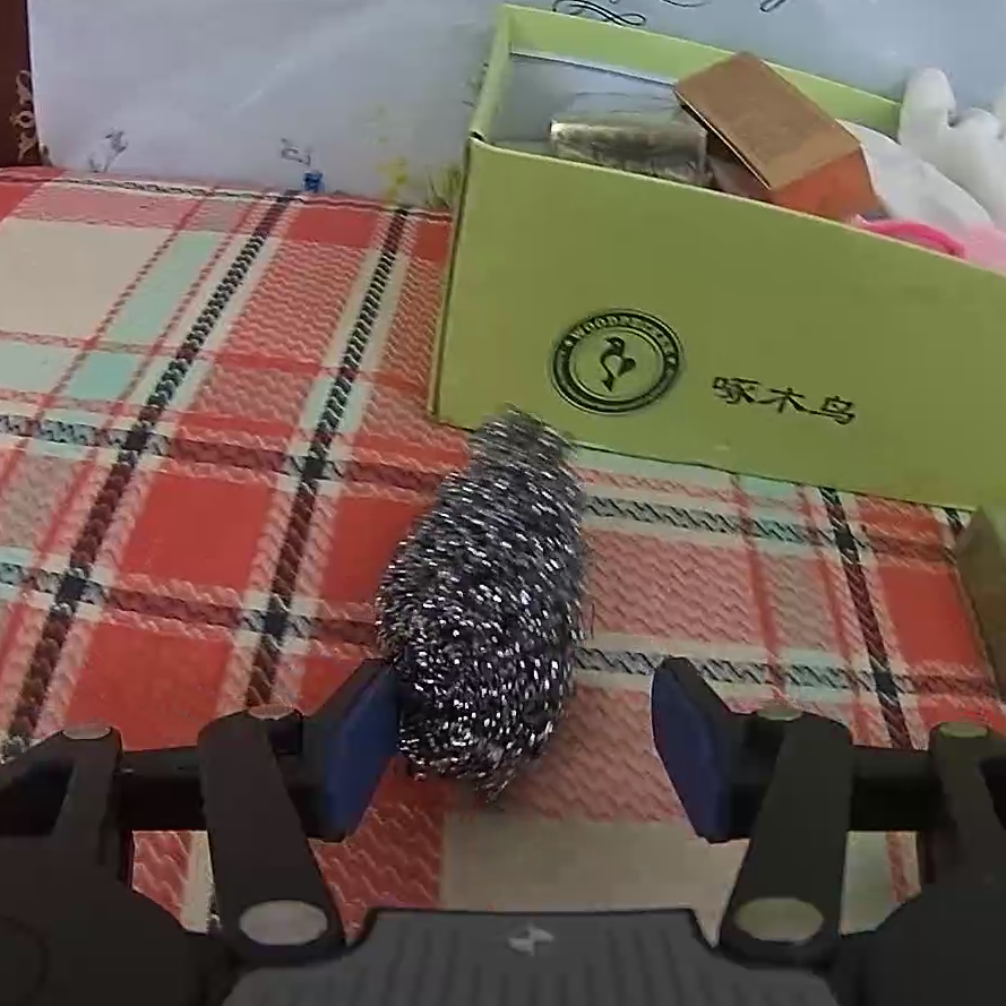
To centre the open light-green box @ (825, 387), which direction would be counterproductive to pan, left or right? Left.
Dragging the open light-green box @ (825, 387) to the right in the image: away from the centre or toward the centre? Away from the centre.
